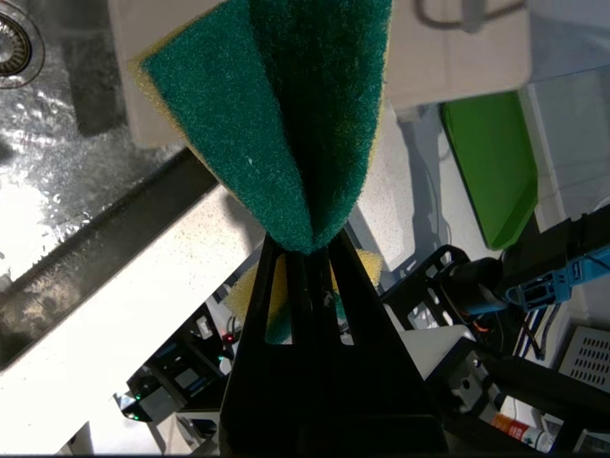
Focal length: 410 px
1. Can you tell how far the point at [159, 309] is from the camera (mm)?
457mm
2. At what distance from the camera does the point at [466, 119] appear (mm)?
872mm
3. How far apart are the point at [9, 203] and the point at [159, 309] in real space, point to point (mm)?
278mm
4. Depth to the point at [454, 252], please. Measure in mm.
767mm
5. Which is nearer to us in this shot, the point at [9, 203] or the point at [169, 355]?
the point at [9, 203]
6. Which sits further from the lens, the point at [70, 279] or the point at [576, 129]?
the point at [576, 129]
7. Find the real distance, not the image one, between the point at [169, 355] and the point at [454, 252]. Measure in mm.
758mm
